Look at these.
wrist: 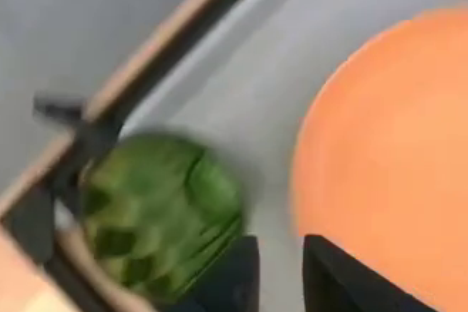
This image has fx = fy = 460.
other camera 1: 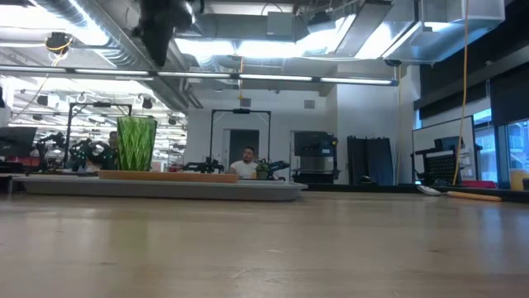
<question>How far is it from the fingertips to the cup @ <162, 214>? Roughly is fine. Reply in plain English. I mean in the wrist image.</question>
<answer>From the end effector fingertips to the cup @ <162, 214> it is 27 cm.</answer>
